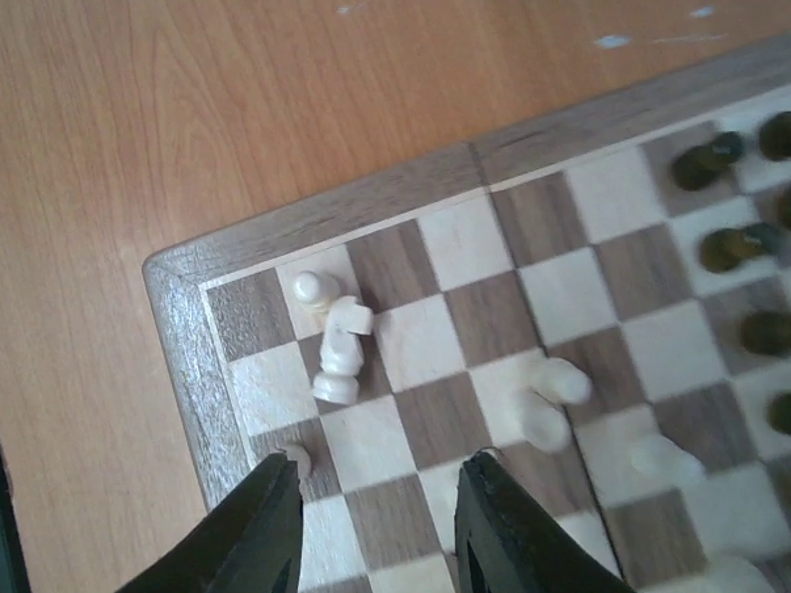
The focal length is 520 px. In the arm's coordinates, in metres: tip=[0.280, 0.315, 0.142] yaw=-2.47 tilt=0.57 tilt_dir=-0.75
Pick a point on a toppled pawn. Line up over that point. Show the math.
Toppled pawn: at (556, 379)
Where the gripper would land: (402, 417)
Offset right in the image ≈ 0.051 m
Offset up in the image ≈ 0.017 m
Image right, in the arm's axes = (cos(yaw), sin(yaw)) = (cos(-2.47), sin(-2.47)) = (-0.783, -0.622)
Image up, in the arm's axes = (-sin(yaw), cos(yaw)) = (0.622, -0.783)
Move = offset right × image right + offset up × image up = 0.051 × (-0.783, -0.622) + 0.017 × (0.622, -0.783) = (-0.029, -0.045) m
New position = tip + move = (0.280, 0.315) + (-0.029, -0.045) = (0.251, 0.270) m
Length of the move = √((-0.029)² + (-0.045)²) = 0.054 m
Lined up already (within 0.02 m)? 0.054 ≥ 0.02, so no
